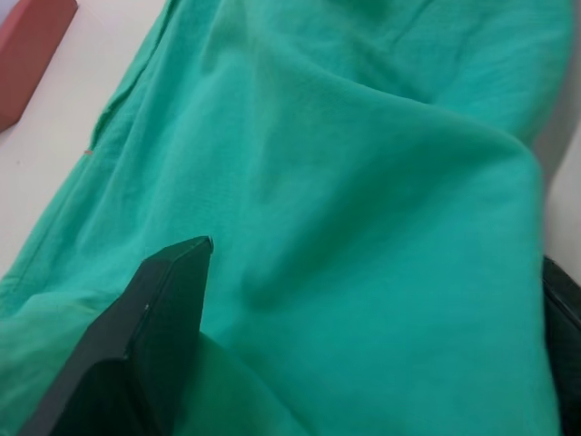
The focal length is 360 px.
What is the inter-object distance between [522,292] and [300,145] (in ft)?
0.19

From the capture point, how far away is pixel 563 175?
0.09m

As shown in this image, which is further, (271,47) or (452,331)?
(271,47)

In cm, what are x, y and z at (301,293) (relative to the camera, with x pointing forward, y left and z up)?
(8.9, -0.3, -1.9)

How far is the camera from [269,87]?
102mm

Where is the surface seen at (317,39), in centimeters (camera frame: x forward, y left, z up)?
(10.0, -0.8, 5.1)

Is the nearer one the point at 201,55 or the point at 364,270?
the point at 364,270

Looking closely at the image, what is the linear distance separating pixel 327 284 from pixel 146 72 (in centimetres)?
13.7

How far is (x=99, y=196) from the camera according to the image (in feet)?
0.51

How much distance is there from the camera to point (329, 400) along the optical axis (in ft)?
0.26

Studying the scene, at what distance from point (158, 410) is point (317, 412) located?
0.114 feet

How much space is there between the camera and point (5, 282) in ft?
0.51

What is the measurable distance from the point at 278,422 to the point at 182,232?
0.07 m

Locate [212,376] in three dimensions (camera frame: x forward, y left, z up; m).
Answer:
(0.084, 0.019, -0.038)

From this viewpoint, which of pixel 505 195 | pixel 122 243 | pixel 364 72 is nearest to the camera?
pixel 505 195

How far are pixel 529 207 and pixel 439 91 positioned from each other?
0.135ft

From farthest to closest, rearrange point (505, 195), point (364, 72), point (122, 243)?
point (122, 243) > point (364, 72) > point (505, 195)

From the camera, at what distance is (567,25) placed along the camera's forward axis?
0.274 feet

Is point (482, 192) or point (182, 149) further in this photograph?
point (182, 149)

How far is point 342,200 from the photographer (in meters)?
0.08

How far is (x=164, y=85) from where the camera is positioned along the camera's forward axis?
0.502 ft

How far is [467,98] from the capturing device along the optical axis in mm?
88

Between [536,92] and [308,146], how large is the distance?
5.4 centimetres
